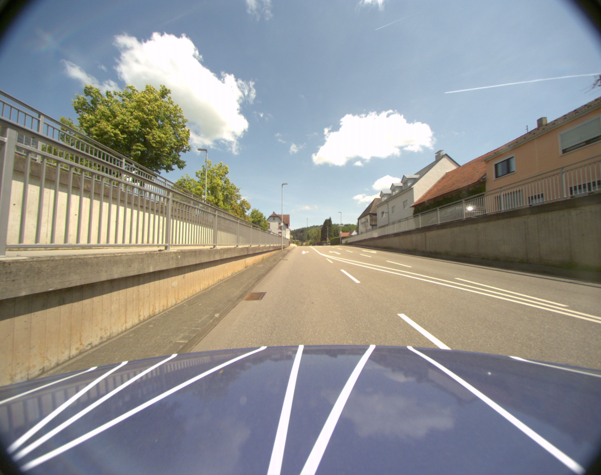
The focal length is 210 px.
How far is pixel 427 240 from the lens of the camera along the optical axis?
16622 millimetres

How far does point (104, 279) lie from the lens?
2814 mm

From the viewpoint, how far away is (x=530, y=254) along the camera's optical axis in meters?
9.11

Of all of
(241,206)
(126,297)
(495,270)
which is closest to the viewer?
(126,297)

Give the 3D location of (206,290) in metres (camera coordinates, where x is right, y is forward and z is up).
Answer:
(-2.71, 5.97, -1.42)

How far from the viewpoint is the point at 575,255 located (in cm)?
760

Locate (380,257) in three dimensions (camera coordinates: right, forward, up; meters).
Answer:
(6.14, 16.47, -1.40)

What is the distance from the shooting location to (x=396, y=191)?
3624cm

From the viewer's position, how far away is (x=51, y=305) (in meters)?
2.21

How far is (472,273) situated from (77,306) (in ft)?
38.8

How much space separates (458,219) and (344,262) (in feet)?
25.0

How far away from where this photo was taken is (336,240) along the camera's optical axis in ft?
229

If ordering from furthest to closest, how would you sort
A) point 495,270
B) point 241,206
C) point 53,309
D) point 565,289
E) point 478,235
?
point 241,206
point 478,235
point 495,270
point 565,289
point 53,309

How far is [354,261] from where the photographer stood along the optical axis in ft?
47.3

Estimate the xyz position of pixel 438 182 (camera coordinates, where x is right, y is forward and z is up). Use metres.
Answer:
(19.91, 30.81, 8.38)

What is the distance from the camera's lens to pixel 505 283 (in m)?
7.05

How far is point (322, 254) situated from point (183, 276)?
18055 millimetres

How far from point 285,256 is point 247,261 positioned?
31.9 feet

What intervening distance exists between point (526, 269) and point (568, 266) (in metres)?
1.12

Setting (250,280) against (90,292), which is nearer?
(90,292)

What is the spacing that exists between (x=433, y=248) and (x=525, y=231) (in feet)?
22.0

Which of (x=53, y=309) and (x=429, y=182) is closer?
(x=53, y=309)
